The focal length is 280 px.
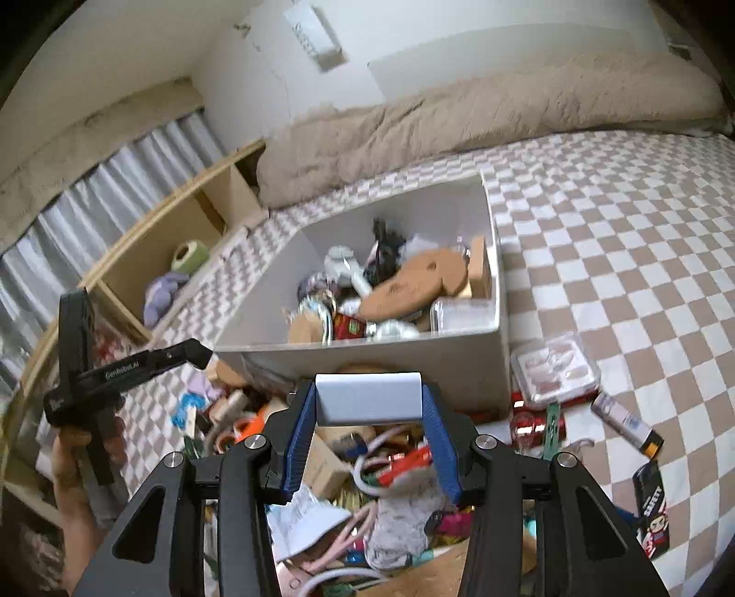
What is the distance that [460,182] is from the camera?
323mm

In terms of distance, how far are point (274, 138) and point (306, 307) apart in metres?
1.058

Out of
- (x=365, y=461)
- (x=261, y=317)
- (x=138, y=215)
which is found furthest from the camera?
(x=138, y=215)

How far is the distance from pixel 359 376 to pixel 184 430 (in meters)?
0.426

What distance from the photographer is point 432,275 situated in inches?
11.71

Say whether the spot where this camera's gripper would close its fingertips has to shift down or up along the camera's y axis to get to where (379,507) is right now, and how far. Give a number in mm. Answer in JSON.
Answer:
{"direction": "down", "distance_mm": 91}

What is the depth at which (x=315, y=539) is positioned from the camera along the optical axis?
0.148 m

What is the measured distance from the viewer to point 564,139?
0.520m

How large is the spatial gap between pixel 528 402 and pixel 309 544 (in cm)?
20.0

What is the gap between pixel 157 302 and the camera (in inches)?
28.00

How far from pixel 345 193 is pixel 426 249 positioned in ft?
1.933

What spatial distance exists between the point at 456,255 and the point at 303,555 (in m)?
0.348

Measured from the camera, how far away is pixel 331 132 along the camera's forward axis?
0.837 m

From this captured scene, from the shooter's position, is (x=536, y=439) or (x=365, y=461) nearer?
(x=536, y=439)

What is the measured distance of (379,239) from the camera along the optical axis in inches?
15.44

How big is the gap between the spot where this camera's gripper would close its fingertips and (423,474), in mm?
85

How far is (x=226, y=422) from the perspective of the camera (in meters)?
0.293

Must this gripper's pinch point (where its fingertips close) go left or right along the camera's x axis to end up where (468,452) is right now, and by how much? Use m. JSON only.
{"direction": "right", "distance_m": 0.027}

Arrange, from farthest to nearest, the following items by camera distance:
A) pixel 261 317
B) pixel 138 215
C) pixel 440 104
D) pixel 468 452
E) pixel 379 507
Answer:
pixel 138 215
pixel 440 104
pixel 261 317
pixel 379 507
pixel 468 452

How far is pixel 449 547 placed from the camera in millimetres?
132

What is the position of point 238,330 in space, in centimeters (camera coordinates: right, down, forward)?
(-16.8, 1.9, 33.4)

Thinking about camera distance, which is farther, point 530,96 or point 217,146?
point 217,146

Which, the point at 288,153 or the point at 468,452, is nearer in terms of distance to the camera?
the point at 468,452

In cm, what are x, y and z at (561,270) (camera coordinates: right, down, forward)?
(23.5, -5.6, 28.9)

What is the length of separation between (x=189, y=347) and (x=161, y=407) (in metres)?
0.343

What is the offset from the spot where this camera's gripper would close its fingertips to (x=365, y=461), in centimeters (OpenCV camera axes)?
(-0.5, 8.3, 8.3)

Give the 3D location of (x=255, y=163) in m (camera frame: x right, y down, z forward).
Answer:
(-0.526, -0.696, 1.083)
